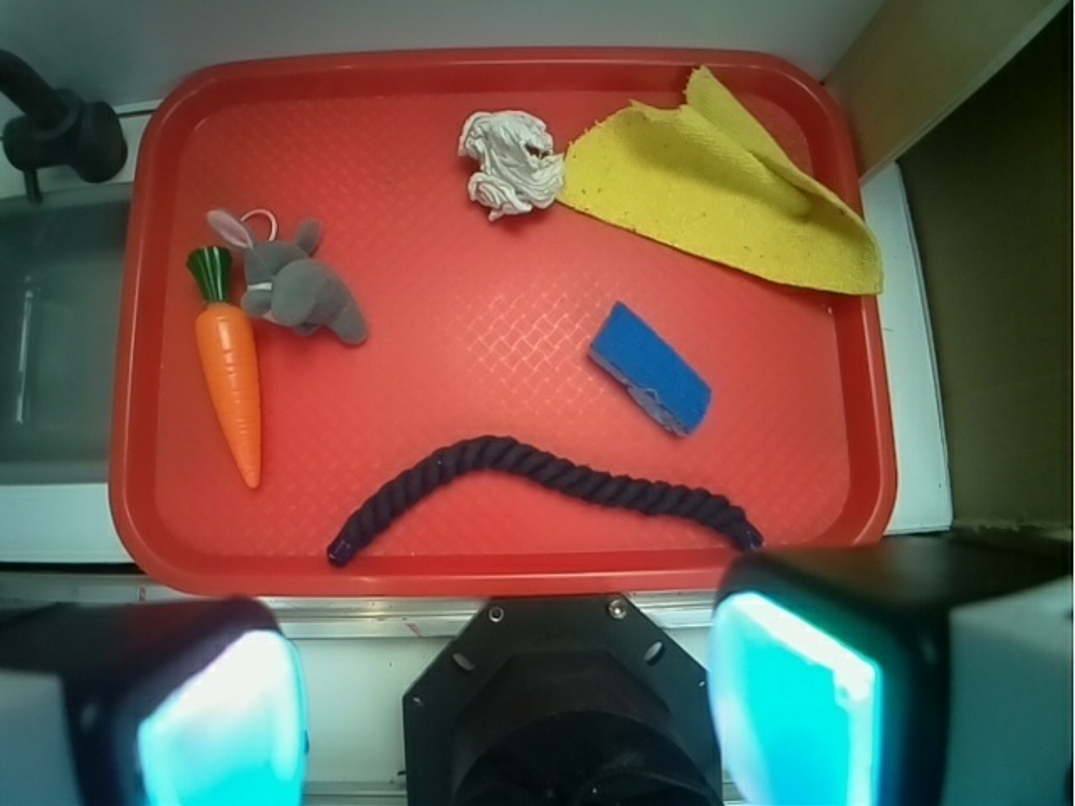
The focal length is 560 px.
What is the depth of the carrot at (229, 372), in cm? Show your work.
True span ≈ 12.1 cm
Endpoints: (212, 245), (244, 481)
Apparent span = √((244 − 212)² + (481 − 245)²) = 238 px
Depth = focal length × true span / apparent span = 560 × 12.1 / 238 = 28.5 cm
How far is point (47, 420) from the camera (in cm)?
29.3
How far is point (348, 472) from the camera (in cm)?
28.8
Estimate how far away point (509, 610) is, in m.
0.270
